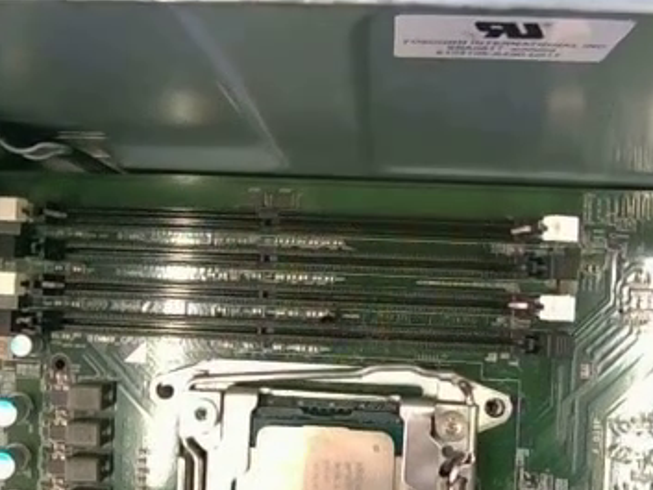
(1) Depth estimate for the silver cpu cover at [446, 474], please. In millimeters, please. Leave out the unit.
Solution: 198
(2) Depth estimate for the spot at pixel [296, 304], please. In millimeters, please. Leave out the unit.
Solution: 208
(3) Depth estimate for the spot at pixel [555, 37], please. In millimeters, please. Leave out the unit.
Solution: 100
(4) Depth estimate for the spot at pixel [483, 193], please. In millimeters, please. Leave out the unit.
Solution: 207
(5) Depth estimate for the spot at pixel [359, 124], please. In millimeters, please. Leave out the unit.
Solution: 153
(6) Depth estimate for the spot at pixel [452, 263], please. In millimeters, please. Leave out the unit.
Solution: 205
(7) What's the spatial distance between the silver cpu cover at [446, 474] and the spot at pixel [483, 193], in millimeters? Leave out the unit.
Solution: 79
